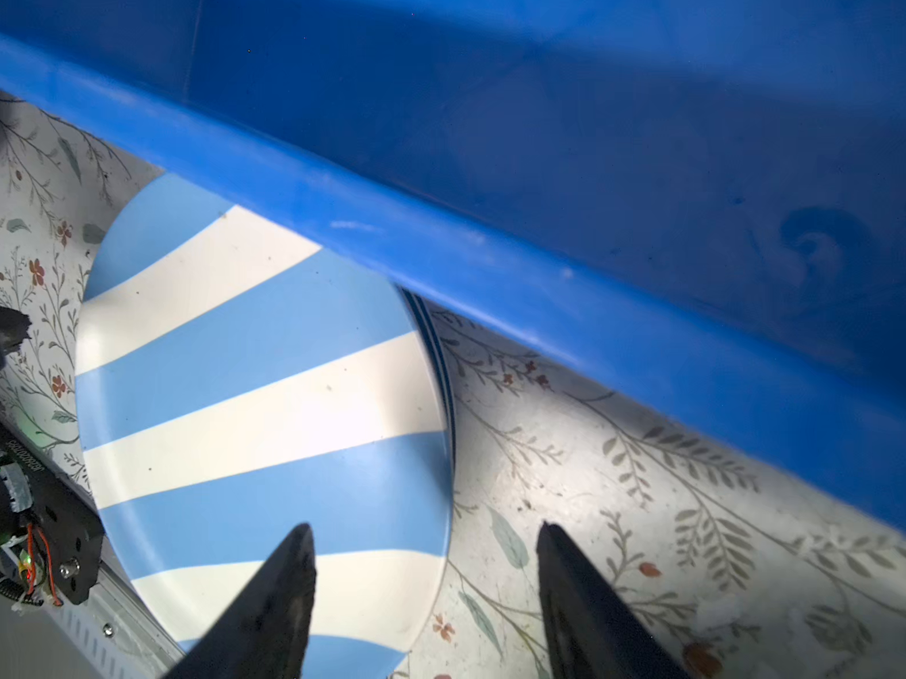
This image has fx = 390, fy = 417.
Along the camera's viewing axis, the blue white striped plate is 0.16 metres out.
